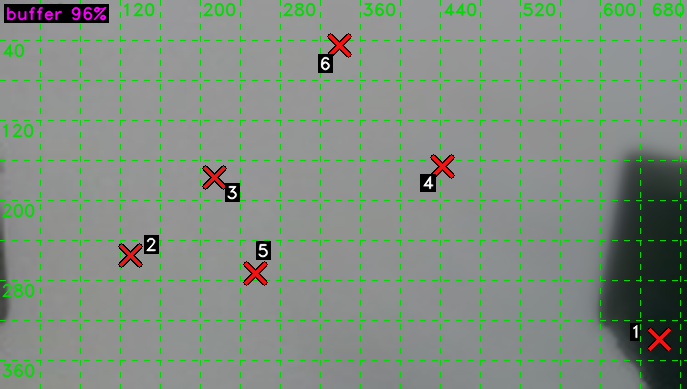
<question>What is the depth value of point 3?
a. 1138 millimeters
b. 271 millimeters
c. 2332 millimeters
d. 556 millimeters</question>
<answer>b</answer>
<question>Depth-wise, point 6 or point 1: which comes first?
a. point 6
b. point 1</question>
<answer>b</answer>
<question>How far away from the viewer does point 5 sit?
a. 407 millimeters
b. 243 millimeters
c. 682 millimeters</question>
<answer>b</answer>
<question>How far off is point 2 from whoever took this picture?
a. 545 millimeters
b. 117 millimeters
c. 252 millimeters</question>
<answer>c</answer>
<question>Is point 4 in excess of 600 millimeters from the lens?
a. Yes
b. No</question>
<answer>b</answer>
